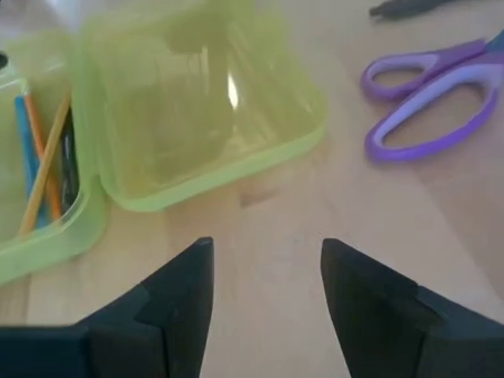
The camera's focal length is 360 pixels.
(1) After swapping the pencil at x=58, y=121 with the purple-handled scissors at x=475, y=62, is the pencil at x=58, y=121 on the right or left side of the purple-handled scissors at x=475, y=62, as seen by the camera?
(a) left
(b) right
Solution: (b) right
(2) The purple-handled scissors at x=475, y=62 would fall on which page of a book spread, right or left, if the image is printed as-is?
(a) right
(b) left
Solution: (a) right
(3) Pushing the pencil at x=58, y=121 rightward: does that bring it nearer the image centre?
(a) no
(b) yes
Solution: (b) yes
